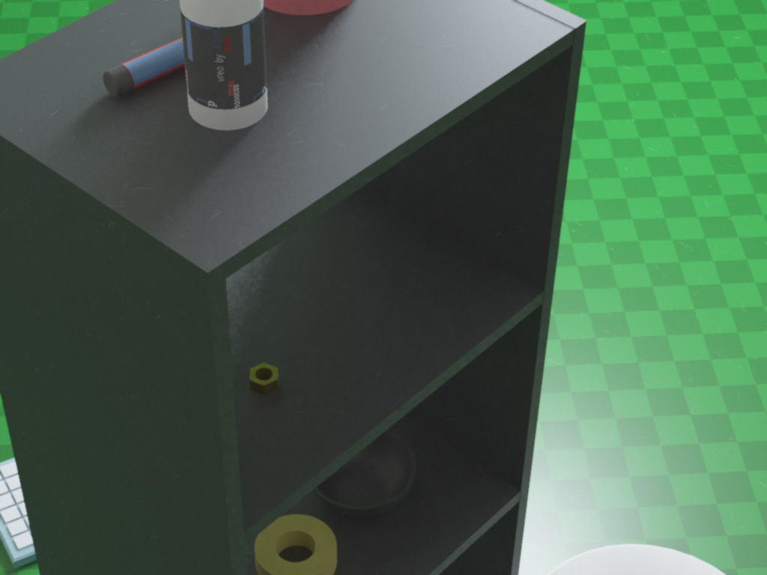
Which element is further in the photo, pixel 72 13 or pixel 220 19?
pixel 72 13

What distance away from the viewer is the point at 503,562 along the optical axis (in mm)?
1387

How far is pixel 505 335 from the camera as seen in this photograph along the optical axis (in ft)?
3.99

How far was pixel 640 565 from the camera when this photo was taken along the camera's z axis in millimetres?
1538

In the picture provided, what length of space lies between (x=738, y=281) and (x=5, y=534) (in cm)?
90.5

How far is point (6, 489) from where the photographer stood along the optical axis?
5.231 feet

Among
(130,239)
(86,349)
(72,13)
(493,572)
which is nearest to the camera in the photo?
(130,239)

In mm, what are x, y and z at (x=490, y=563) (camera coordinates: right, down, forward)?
(97, 249, 1402)

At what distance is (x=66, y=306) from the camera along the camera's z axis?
964 millimetres

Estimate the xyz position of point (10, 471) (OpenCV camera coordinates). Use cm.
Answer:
(-38.7, 19.1, 161.2)

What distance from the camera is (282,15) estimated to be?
100.7 centimetres

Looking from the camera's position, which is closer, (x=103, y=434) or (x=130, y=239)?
(x=130, y=239)

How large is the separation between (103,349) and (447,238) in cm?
33.6

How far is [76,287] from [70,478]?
0.22 metres

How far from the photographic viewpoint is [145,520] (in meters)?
1.05

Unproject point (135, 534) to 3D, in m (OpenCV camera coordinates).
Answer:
(-0.171, 0.171, 1.074)

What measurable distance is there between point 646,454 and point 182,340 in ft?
2.93

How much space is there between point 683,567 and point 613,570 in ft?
0.23

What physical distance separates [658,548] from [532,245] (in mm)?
528

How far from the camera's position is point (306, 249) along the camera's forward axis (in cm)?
118.6

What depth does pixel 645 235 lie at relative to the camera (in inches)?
76.15

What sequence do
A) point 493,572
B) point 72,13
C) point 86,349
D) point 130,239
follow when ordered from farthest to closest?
point 72,13, point 493,572, point 86,349, point 130,239
